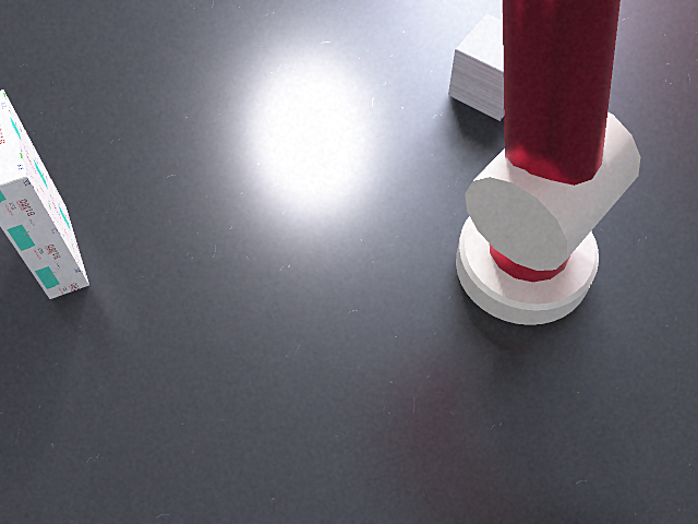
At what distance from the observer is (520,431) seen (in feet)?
2.17

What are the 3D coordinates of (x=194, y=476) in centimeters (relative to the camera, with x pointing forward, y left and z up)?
(64.2, 12.2, -16.9)

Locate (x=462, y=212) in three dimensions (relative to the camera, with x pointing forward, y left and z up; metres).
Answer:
(0.768, -0.106, 0.046)

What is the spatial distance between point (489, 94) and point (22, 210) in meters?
0.45

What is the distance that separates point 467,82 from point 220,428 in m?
0.41

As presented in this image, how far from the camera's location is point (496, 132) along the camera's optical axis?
0.82 meters

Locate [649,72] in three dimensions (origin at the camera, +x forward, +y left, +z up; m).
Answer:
(0.855, -0.309, 0.195)

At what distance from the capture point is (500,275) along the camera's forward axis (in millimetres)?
694

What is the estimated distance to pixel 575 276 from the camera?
0.69 m

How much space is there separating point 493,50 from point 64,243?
16.97 inches

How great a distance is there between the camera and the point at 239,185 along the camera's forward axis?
78.5 cm

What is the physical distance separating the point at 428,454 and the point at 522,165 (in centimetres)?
23.9

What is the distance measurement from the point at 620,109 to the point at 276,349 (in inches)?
16.70

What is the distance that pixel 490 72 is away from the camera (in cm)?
78.0

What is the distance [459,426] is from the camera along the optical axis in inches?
26.12

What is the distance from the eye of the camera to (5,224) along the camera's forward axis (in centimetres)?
61.9

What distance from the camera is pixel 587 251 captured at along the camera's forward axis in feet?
2.31
